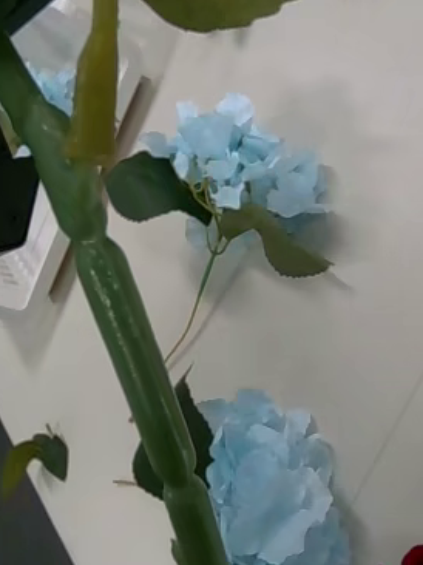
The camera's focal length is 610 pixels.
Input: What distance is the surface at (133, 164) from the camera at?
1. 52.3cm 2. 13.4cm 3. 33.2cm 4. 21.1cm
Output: 1
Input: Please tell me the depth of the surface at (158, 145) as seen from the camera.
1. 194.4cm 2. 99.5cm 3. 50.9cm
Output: 3
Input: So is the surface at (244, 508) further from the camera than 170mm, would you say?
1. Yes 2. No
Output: 1
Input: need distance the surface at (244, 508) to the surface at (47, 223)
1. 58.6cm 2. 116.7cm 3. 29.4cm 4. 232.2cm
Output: 1
